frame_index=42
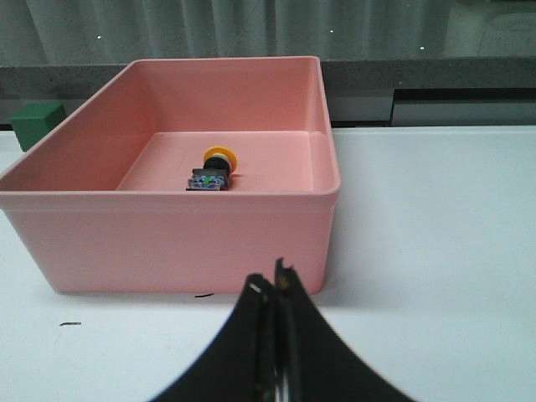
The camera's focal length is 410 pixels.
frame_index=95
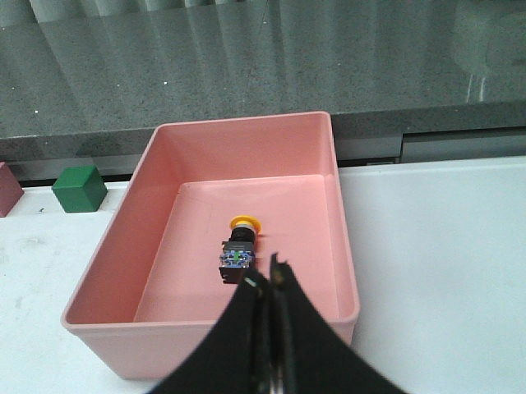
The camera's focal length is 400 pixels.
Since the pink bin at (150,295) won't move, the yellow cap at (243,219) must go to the left in the image to meet it.
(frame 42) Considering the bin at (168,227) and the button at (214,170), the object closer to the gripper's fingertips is the bin.
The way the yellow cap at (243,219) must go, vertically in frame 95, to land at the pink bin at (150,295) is down.
